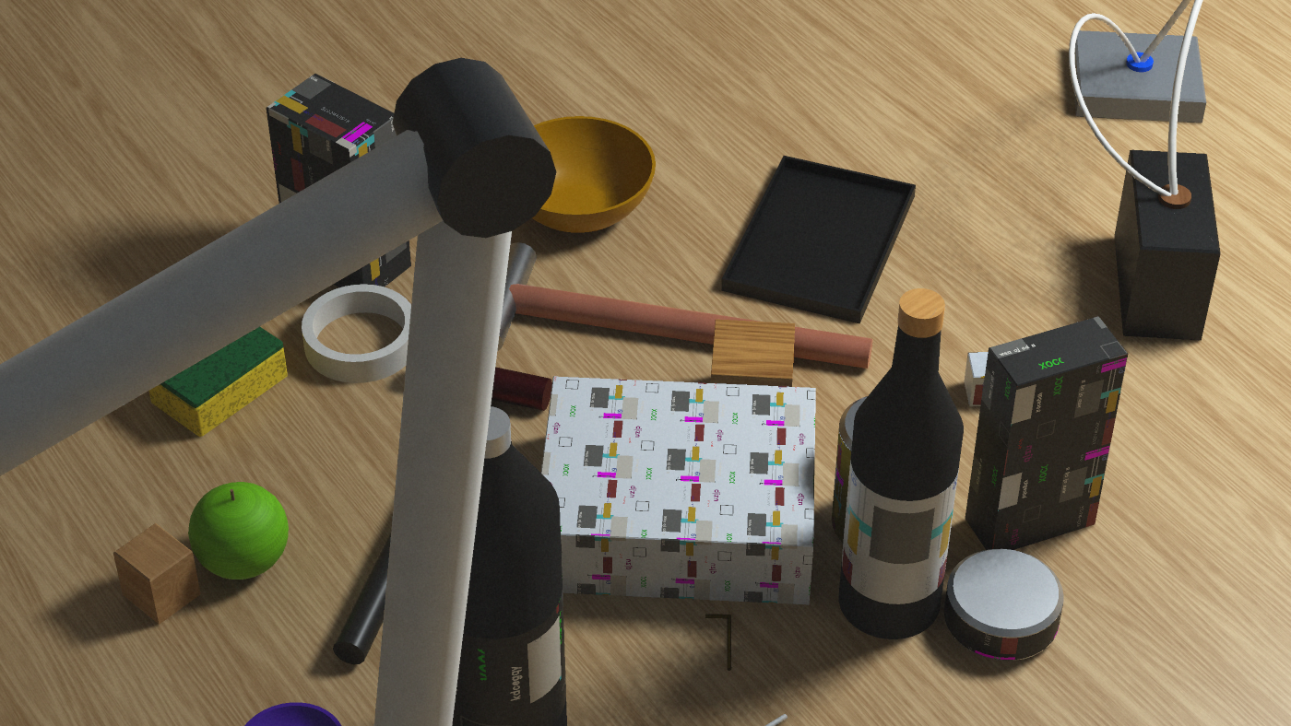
### camera to the box at (683, 488) distance pls
1.79 m

### Could you estimate how far the tray at (819, 239) is from the camera?
2.09 m

### Can you tell how far the sponge at (222, 381) is from the camera?
1.91 m

### What's the camera depth reading for pixel (337, 302)?
2.01 m

### pixel (318, 217) further than 0.6 m from cam
Answer yes or no.
yes

